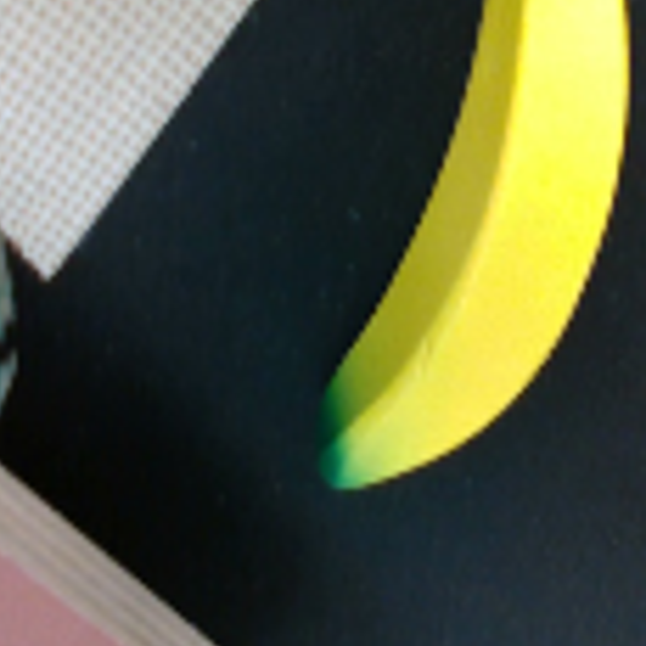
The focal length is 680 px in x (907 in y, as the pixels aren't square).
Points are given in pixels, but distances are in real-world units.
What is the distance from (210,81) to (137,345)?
44 millimetres

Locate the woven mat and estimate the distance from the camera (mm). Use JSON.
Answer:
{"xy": [81, 92], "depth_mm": 115}

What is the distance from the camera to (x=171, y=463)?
14.8 centimetres

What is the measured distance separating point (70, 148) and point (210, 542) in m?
0.074

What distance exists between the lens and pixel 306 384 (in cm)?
14.1

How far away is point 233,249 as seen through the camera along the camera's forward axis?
5.08 inches

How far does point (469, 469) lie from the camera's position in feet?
0.499

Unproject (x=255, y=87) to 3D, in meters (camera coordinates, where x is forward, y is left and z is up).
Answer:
(0.118, 0.012, 0.030)

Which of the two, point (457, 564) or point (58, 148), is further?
point (457, 564)

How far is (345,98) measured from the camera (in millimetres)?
120

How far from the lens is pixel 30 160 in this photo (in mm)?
119

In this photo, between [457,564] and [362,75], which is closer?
[362,75]

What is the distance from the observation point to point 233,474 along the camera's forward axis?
0.150 meters

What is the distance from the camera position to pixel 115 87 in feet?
0.377

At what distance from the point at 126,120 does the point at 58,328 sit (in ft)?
0.122

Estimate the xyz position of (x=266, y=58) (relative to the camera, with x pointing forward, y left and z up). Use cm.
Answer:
(11.6, 0.9, 3.3)

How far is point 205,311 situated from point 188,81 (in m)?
0.034
